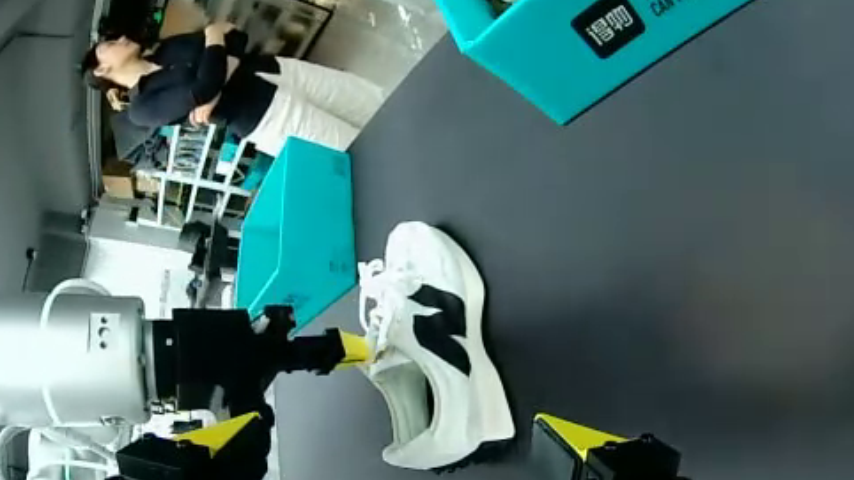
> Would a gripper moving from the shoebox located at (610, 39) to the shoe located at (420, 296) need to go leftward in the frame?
yes
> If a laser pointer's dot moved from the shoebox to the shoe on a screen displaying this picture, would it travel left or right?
left
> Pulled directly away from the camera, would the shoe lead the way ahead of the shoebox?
yes
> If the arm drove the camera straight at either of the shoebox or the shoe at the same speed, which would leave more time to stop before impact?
the shoe
